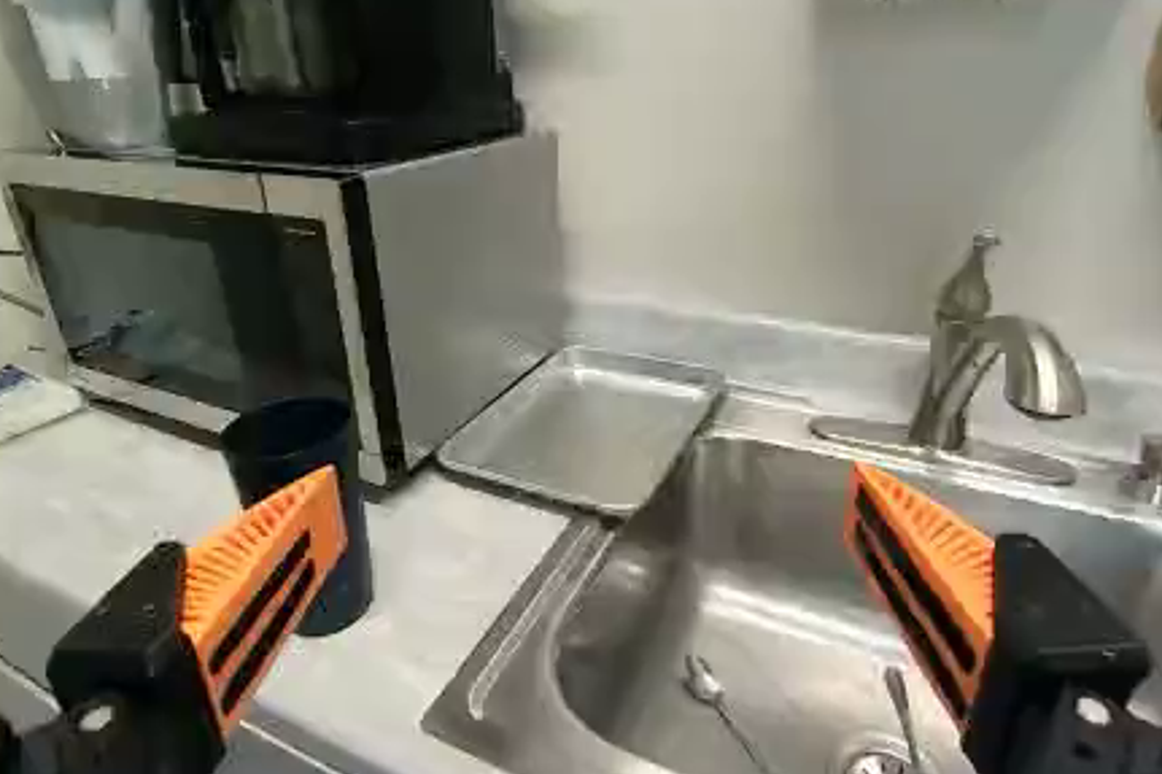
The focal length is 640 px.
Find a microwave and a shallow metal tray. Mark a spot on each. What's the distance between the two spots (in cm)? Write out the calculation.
Microwave: pixel (214, 289), depth ≈ 61.2 cm
Shallow metal tray: pixel (597, 424), depth ≈ 77.3 cm
Gap in the image plane ≈ 39.6 cm
Depth gap = 77.3 - 61.2 = 16.1 cm
Total distance = √(gap in the image plane² + depth gap²) = √(39.6² + 16.1²) = 42.7 cm
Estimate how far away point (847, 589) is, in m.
0.732
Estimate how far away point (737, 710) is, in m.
0.658
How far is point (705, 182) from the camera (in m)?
0.820
